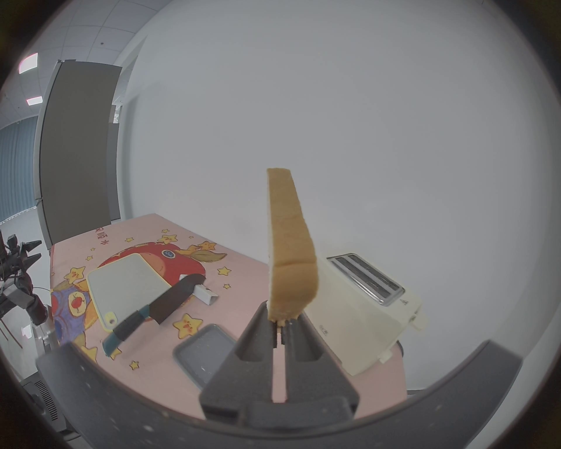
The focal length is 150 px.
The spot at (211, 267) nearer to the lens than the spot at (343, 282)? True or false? False
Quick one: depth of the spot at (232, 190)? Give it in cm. 48.7 centimetres
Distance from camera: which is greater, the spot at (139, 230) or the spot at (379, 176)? The spot at (139, 230)
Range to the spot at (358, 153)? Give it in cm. 33.3 centimetres
